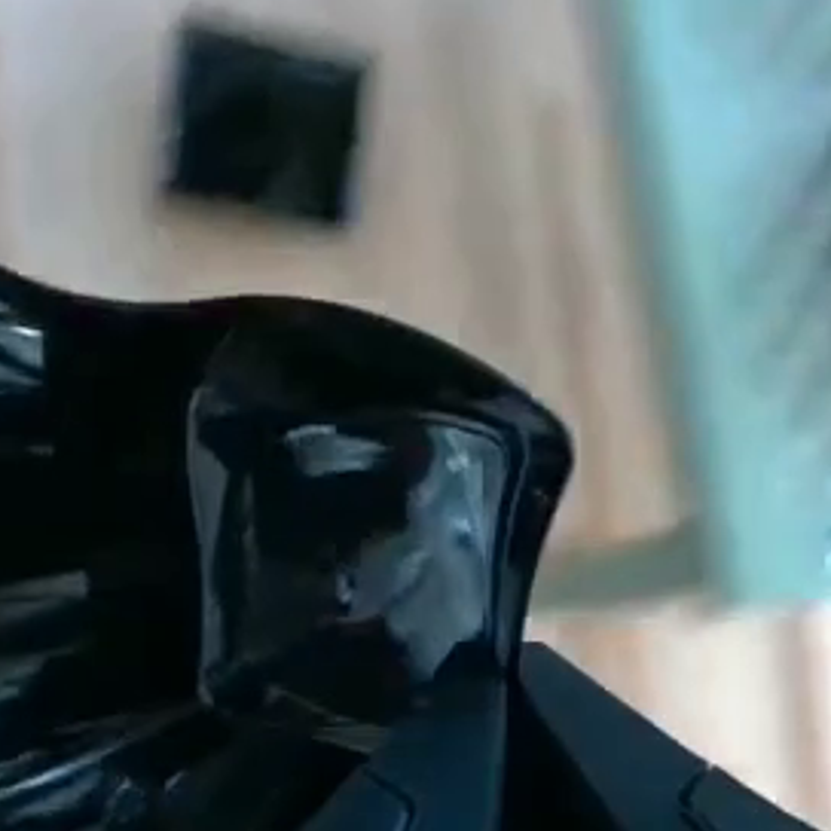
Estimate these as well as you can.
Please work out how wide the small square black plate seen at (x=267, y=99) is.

Around 5.7 centimetres.

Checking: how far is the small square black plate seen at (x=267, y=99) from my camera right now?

Around 31.7 centimetres.

